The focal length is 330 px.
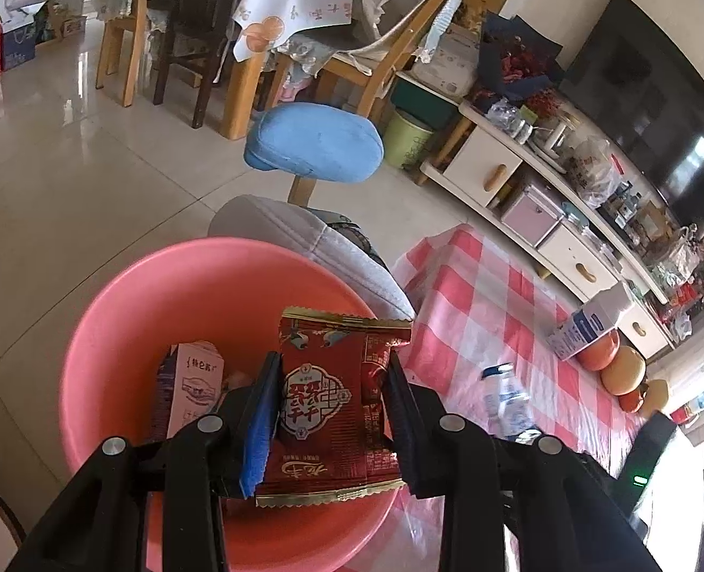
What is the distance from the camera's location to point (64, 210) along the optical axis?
685 millimetres

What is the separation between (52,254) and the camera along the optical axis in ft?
1.98

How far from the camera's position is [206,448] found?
0.217 ft

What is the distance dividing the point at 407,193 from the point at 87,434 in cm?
140.5

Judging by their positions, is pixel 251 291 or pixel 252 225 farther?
pixel 252 225

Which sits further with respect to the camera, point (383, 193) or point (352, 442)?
point (383, 193)

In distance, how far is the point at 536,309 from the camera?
434 mm

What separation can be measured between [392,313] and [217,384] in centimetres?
17.6

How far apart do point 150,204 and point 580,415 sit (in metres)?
1.10

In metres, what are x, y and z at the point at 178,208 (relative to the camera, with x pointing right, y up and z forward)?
(-0.508, 0.225, 0.859)

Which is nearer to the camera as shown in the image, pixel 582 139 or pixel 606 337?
pixel 606 337

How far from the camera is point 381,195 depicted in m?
1.30

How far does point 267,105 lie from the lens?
48.50 inches

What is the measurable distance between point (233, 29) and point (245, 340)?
1049 mm

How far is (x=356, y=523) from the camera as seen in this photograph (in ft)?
0.46

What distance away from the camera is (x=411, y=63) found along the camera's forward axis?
1239 mm

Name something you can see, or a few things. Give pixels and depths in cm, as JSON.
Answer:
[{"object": "pink basin", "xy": [129, 308], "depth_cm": 18.2}, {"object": "small purple-white carton", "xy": [192, 384], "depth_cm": 25.4}, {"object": "red snack wrapper", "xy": [328, 406], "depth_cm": 10.6}, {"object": "blue stool", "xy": [312, 146], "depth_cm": 50.8}, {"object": "TV cabinet", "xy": [577, 260], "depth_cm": 127.2}]

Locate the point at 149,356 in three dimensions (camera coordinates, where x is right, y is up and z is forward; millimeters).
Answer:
(-159, -57, 223)
